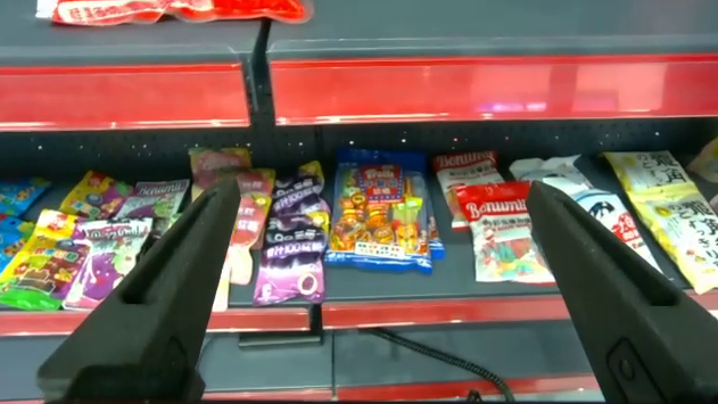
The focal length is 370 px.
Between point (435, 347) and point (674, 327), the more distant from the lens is point (435, 347).
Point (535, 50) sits 21.5 centimetres from the camera.
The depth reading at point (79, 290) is 51.3 centimetres.
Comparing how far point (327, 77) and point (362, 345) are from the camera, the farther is point (362, 345).
